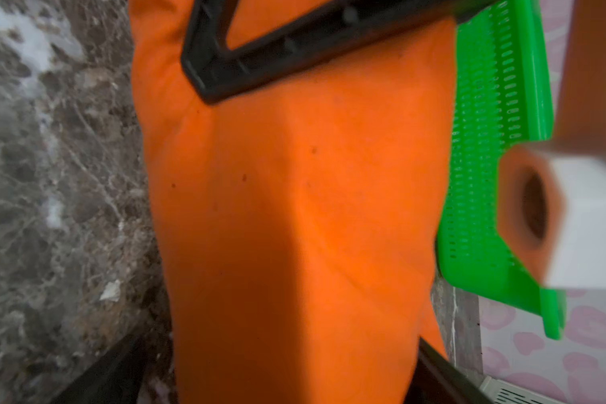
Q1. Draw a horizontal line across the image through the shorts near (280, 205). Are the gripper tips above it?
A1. no

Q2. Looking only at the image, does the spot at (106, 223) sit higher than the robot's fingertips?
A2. yes

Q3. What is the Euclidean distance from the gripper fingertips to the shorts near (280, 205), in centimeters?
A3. 6.0

